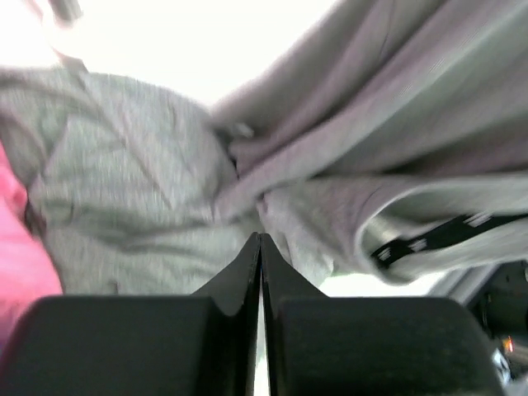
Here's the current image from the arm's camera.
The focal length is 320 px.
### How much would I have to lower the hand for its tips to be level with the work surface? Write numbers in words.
eight inches

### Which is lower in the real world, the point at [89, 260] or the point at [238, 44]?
the point at [238, 44]

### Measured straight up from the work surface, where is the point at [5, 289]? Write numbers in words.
one inch

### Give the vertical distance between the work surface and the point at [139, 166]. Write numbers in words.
one inch

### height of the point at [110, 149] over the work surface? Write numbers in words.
one inch

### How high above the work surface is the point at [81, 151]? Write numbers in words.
one inch

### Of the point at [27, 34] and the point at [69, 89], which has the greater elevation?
the point at [69, 89]

